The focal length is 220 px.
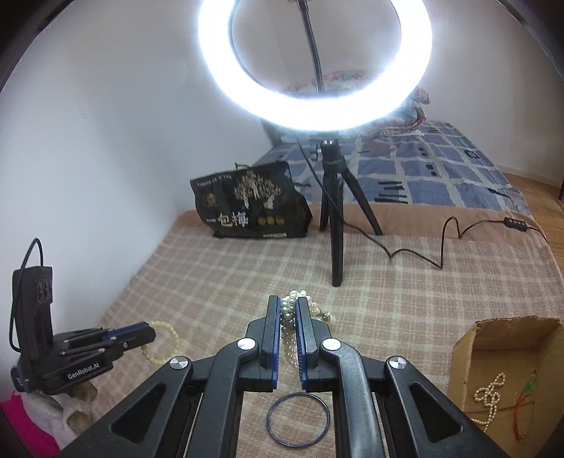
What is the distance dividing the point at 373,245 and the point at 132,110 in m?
0.667

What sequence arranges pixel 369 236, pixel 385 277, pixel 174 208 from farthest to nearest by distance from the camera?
pixel 174 208, pixel 369 236, pixel 385 277

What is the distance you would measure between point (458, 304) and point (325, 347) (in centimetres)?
26.6

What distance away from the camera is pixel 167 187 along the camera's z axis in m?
0.557

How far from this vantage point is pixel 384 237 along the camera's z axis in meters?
0.352

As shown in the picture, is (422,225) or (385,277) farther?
(422,225)

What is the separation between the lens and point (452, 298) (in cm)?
22.8

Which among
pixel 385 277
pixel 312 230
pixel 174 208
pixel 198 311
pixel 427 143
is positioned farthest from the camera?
pixel 427 143

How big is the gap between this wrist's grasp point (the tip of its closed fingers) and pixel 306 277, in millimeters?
212

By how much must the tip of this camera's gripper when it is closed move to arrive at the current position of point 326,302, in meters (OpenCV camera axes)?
(0.059, 0.044, 0.165)

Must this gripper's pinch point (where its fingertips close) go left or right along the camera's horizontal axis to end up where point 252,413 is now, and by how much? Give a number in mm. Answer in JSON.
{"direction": "left", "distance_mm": 38}

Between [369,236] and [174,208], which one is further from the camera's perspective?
[174,208]

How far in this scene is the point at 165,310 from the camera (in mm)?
353

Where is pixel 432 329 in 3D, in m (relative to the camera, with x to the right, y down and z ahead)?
(0.187, 0.107, 0.210)

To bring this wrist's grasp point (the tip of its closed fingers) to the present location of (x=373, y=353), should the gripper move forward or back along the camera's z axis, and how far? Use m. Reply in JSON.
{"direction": "forward", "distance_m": 0.088}

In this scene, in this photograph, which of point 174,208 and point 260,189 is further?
point 174,208

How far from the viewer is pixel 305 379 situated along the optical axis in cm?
6.8

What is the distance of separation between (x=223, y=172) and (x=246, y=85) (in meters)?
0.203

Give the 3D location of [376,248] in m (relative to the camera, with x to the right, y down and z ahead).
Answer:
(0.154, 0.007, 0.338)

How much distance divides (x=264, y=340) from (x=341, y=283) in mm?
244

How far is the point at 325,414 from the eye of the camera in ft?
0.590

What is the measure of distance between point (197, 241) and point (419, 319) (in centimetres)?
48.6

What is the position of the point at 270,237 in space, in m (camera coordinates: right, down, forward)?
(-0.026, -0.013, 0.437)

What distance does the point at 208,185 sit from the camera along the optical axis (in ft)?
1.378

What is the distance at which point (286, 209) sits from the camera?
15.14 inches

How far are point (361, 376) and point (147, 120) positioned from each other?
2.243ft

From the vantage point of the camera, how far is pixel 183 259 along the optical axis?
464 millimetres
